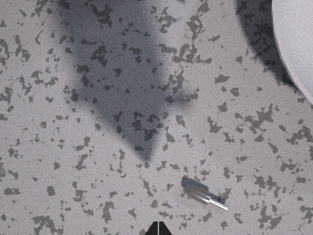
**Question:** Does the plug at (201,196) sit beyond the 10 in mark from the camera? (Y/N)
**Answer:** N

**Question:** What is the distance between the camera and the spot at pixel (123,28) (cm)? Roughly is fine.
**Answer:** 20 cm

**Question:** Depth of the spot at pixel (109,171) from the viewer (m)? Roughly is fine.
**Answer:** 0.20 m

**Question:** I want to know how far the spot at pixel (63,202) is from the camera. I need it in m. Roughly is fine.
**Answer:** 0.21 m

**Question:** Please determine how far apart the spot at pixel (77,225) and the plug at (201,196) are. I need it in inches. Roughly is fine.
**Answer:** 4 in

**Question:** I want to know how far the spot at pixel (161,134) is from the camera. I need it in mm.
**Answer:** 200 mm

